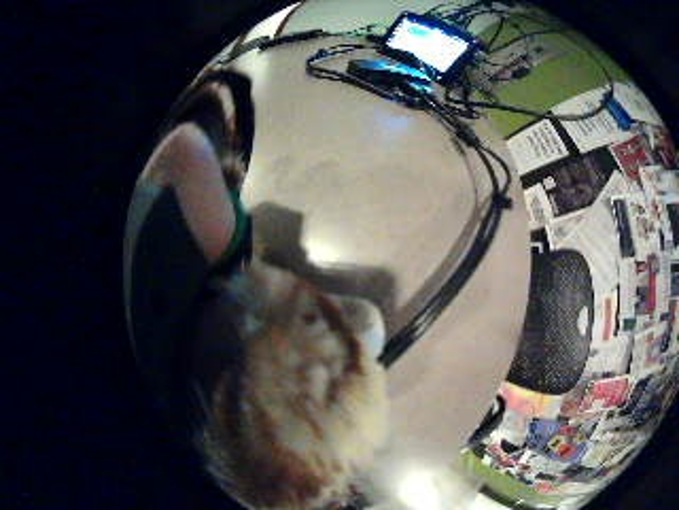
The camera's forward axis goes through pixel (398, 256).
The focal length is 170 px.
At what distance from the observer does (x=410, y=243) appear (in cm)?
9.2

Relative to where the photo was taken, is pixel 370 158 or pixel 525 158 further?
pixel 525 158

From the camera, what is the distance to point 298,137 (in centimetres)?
7.4

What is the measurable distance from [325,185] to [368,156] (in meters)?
0.033

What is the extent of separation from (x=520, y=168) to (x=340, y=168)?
100.8 centimetres

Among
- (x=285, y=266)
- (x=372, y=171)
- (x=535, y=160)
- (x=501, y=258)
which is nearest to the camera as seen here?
(x=285, y=266)

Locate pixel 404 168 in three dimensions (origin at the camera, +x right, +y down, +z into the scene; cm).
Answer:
(0.4, -5.5, 10.0)

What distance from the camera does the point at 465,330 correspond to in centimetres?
10.0

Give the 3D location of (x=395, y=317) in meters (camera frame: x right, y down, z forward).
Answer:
(-0.001, 0.029, 0.081)

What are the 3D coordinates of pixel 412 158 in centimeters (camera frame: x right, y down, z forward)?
(1.0, -6.7, 10.5)

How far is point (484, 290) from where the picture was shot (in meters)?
0.113

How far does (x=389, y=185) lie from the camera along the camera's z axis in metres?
0.093

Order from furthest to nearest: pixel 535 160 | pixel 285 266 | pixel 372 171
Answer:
pixel 535 160 > pixel 372 171 > pixel 285 266

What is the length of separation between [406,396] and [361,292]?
0.066 meters

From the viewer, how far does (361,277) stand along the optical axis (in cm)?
7.8

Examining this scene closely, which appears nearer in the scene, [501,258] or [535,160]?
[501,258]

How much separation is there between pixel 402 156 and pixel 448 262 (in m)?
0.075

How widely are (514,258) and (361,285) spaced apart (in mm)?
141

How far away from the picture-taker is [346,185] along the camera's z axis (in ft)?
0.272

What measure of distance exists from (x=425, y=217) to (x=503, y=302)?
9.7cm

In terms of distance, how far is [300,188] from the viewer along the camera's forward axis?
7.3 cm

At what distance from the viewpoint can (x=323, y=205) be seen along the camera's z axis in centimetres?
7.6

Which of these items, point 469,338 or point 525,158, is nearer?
point 469,338
